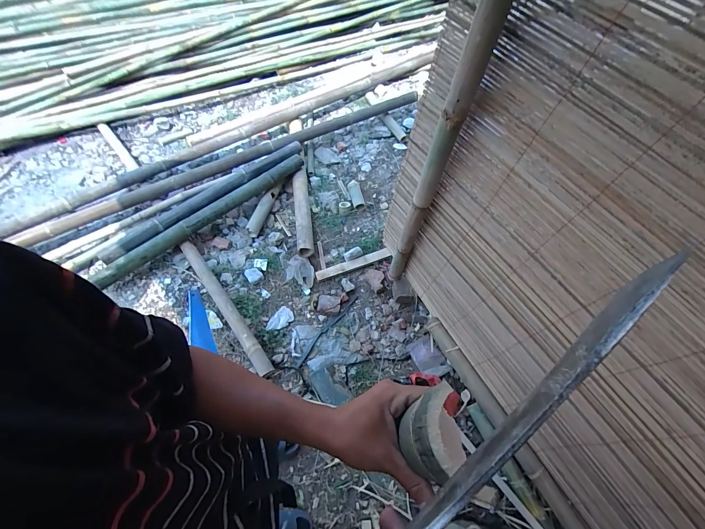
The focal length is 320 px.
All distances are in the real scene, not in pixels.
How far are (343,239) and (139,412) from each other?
1543mm

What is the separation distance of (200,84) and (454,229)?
7.543ft

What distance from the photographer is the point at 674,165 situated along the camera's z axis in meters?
0.582

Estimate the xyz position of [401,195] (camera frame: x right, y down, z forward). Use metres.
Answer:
(0.204, -0.291, 1.340)

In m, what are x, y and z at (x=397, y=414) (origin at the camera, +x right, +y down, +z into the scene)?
(0.045, 0.151, 0.322)

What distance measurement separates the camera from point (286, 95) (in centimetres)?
257.2

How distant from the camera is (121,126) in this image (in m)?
2.192

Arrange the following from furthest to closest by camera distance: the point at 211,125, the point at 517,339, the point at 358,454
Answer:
1. the point at 211,125
2. the point at 517,339
3. the point at 358,454

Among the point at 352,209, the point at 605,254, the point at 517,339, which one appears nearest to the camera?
the point at 605,254

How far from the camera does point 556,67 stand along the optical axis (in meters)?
0.656

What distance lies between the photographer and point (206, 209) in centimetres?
164.3

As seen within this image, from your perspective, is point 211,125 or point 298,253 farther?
point 211,125

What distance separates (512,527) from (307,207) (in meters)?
1.632

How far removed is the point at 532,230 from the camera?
885 mm

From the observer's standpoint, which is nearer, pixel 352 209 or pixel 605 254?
pixel 605 254

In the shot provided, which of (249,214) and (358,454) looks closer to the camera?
(358,454)

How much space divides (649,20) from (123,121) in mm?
2734

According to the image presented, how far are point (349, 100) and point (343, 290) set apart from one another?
5.330 ft

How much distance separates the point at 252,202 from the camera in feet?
6.132

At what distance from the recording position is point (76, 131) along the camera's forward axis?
2047mm

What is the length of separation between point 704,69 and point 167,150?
2.420 metres

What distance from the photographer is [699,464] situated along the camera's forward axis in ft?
2.528

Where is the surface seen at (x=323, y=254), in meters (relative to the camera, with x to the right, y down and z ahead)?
(-0.158, -0.053, 1.728)
